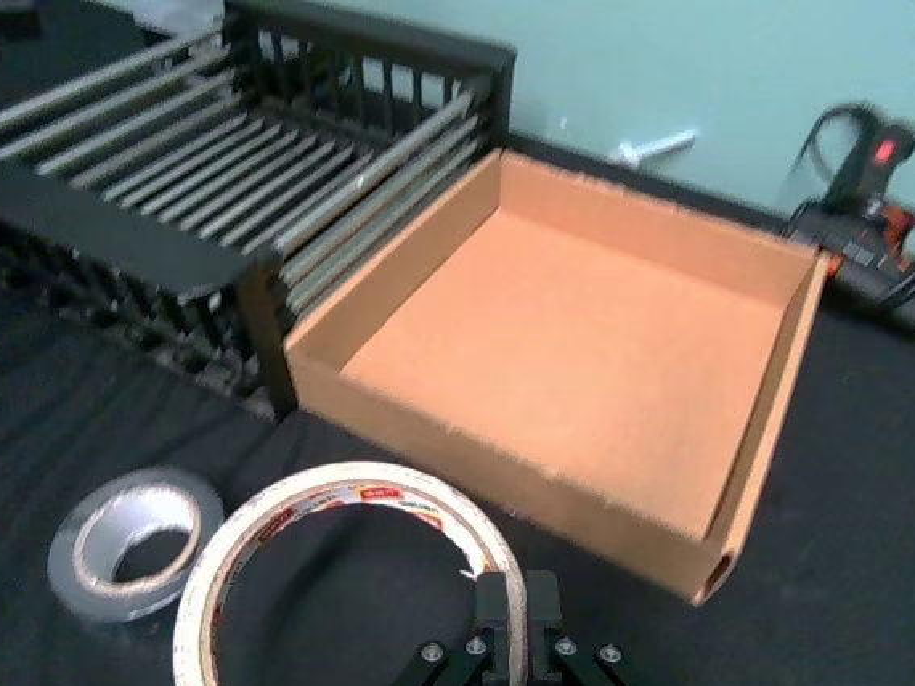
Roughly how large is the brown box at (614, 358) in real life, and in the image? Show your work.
Physical size: about 20.2 cm
Edge pixels: (388, 246), (776, 438)
Size in pixels = sqrt((776 - 388)^2 + (438 - 246)^2) = 433 px
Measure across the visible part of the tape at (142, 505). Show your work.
Physical size: about 5.9 cm
Edge pixels: (85, 618), (172, 470)
Size in pixels = sqrt((172 - 85)^2 + (618 - 470)^2) = 172 px
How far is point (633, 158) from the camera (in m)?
0.45
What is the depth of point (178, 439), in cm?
28.6
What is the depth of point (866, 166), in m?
0.35
